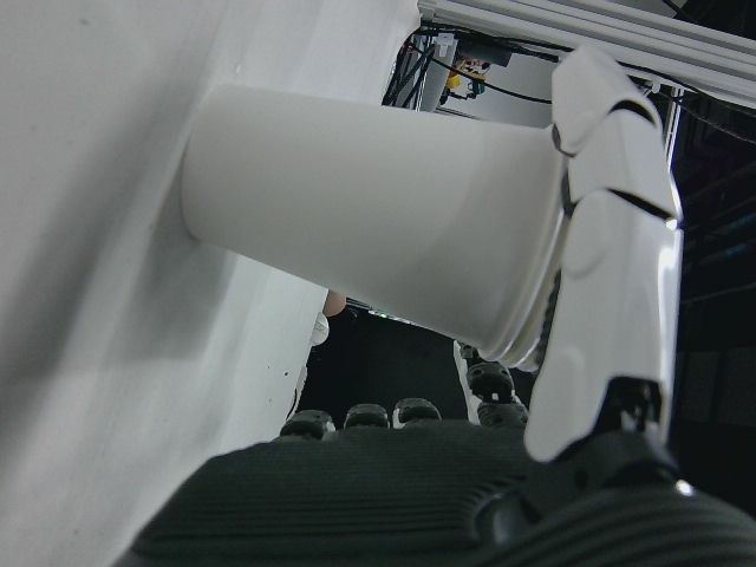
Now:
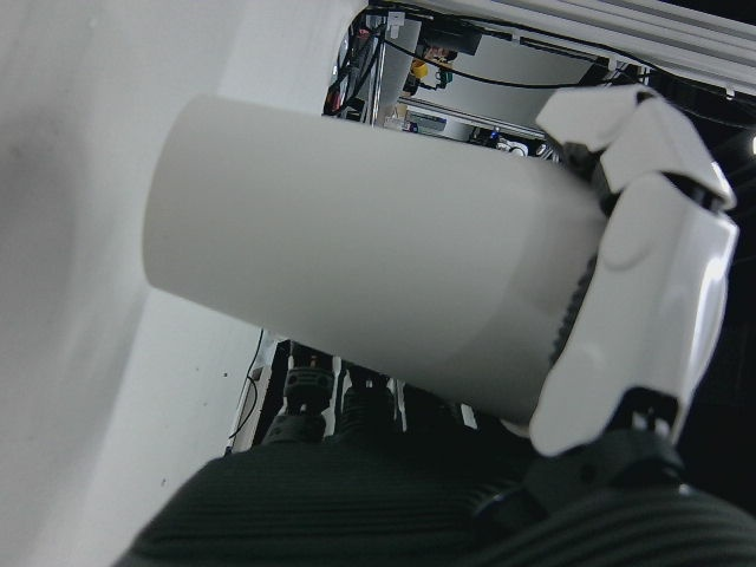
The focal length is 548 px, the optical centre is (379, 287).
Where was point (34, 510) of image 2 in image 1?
[159, 484]
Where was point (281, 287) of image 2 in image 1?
[411, 297]
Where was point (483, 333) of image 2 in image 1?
hidden
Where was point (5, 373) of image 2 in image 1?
[158, 363]
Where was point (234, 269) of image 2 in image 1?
[371, 281]
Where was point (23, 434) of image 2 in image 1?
[161, 416]
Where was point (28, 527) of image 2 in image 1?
[154, 498]
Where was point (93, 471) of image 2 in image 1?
[196, 454]
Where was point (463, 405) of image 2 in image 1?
hidden
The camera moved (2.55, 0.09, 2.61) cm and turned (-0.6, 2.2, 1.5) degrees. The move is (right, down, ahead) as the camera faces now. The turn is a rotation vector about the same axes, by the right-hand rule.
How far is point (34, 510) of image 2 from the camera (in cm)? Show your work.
Match in image 1: (159, 484)
Lens distortion: small
With the camera's turn undone = (159, 484) rotated by (0.6, -2.2, -1.5) degrees = (140, 487)
Parallax in x = 140 - 34 = 106 px
Pixels from centre = 140 - 379 = -239 px
Depth = (focal length * move right - pixels from centre * move ahead) / parallax = (548 * 2.55 - (-239) * 2.61) / 106 = (1397.4 - (-623.79)) / 106 = 2021.19 / 106 = 19.1 cm
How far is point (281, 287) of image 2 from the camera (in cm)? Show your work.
Match in image 1: (411, 297)
Lens distortion: small
With the camera's turn undone = (411, 297) rotated by (0.6, -2.2, -1.5) degrees = (390, 291)
Parallax in x = 390 - 281 = 109 px
Pixels from centre = 390 - 379 = 11 px
Depth = (focal length * move right - pixels from centre * move ahead) / parallax = (548 * 2.55 - 11 * 2.61) / 109 = (1397.4 - 28.71) / 109 = 1368.69 / 109 = 12.6 cm
